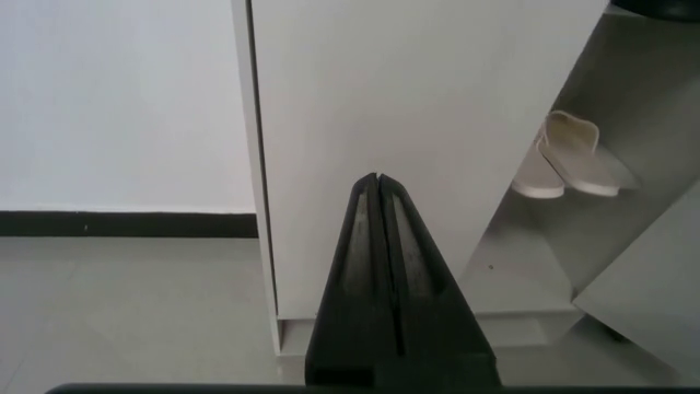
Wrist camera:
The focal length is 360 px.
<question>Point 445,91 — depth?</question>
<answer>about 282mm</answer>
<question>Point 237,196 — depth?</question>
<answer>about 722mm</answer>
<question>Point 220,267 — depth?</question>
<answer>about 737mm</answer>
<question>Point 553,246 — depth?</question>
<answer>about 668mm</answer>
